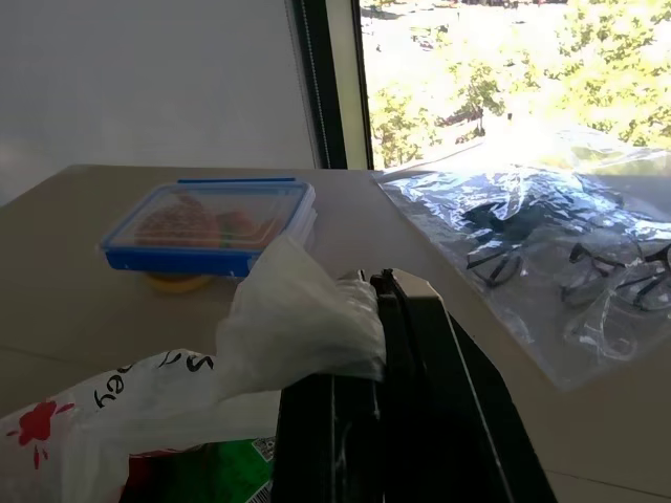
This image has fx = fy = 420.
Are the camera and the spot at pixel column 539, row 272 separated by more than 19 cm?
yes
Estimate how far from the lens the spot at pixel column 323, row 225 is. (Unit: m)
around 0.497 m
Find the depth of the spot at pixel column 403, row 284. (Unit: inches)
around 3.1 in
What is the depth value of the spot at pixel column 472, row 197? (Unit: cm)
around 48.4 cm
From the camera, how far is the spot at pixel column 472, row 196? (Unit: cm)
around 48.6 cm
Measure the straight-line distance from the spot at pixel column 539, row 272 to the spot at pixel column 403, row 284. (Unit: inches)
around 13.3 in
